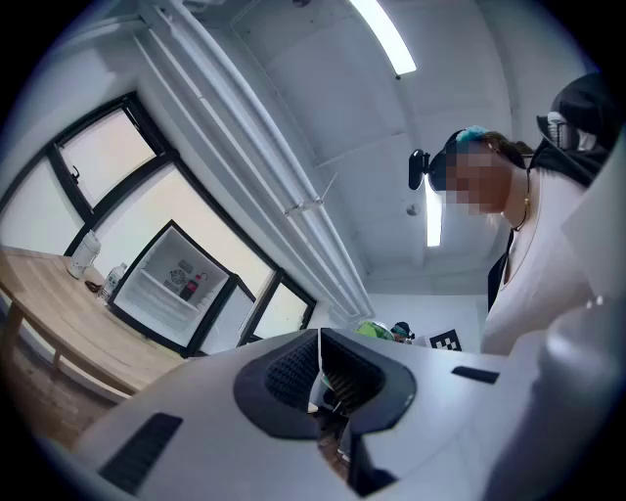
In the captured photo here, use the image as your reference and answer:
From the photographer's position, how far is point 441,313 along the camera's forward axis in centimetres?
198.3

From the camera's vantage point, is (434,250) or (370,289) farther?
(370,289)

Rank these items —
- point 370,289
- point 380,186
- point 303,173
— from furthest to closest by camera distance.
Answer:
point 370,289 → point 380,186 → point 303,173

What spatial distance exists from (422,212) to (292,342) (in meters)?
2.731

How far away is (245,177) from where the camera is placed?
1.198 m

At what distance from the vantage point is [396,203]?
83.39 inches

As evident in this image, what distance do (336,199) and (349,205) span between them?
25.3 cm

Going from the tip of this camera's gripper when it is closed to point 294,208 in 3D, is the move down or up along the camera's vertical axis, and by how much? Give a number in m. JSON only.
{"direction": "up", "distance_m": 0.435}

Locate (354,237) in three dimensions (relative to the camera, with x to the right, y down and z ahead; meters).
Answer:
(0.816, -0.309, 2.952)

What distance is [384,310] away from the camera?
8.537 ft

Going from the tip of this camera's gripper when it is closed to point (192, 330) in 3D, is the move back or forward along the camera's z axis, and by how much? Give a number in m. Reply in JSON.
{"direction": "forward", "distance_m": 0.423}

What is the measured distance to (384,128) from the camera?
138.5 centimetres

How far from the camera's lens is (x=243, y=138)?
0.872 metres

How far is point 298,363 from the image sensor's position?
7.6cm

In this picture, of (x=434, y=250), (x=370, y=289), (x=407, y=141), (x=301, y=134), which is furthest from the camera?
(x=370, y=289)

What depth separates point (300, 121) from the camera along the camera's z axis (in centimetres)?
162.5

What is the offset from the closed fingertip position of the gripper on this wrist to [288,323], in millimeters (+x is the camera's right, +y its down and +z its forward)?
(-370, 912, 1760)

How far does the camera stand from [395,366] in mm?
52

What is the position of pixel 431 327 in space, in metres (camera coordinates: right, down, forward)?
(1.976, 1.269, 1.944)

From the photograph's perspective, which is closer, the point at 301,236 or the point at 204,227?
the point at 204,227

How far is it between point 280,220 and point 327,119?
1472mm

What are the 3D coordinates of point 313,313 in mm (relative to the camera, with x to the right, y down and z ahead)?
(-20, 973, 2233)

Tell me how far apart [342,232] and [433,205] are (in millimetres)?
1476

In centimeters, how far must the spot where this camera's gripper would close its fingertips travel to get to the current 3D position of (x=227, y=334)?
92.5

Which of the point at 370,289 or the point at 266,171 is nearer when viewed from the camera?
the point at 266,171

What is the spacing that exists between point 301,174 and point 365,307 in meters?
2.345

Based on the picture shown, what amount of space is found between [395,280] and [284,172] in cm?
296.3
